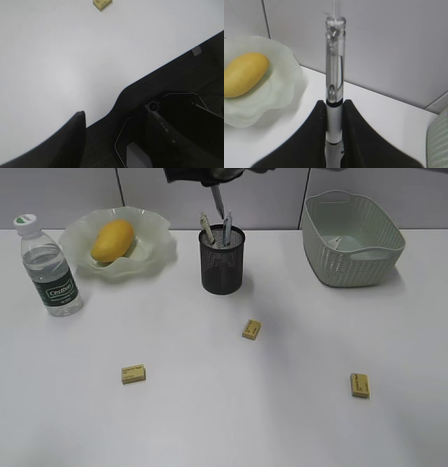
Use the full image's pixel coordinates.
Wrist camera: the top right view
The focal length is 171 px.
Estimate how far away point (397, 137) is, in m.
0.351
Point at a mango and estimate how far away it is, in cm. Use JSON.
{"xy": [243, 73], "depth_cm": 33.1}
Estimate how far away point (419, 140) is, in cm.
35.4
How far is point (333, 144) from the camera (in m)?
0.113
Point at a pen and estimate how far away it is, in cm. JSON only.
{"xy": [335, 80], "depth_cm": 9.3}
